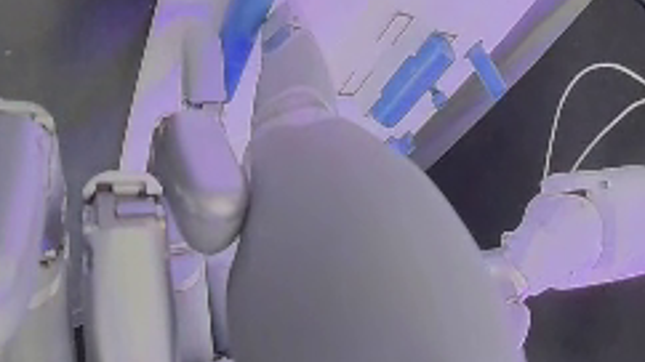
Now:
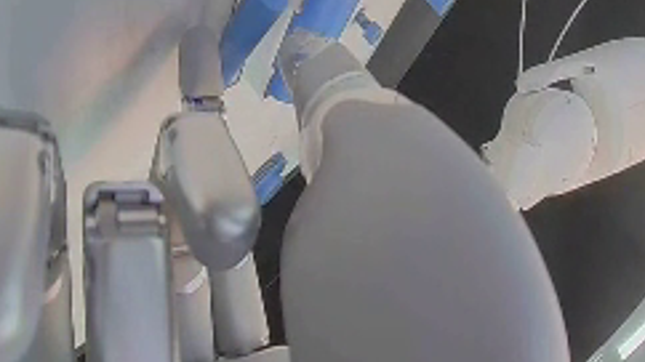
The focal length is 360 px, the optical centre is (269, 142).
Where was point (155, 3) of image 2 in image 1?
[340, 11]
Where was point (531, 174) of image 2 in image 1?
[541, 263]
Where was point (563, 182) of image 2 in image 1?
[569, 277]
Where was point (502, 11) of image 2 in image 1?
[533, 126]
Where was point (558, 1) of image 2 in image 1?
[585, 126]
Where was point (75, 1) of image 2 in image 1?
out of view
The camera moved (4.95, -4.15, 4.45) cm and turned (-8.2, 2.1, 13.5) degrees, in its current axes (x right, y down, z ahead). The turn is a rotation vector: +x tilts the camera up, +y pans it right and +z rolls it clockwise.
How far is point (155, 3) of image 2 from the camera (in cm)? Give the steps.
Same point in image 1: (340, 11)
Lens distortion: too large to triangulate
Depth ~ 11.1 cm
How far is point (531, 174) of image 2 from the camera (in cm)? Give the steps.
Same point in image 1: (541, 263)
Lens distortion: too large to triangulate
Depth ~ 30.4 cm
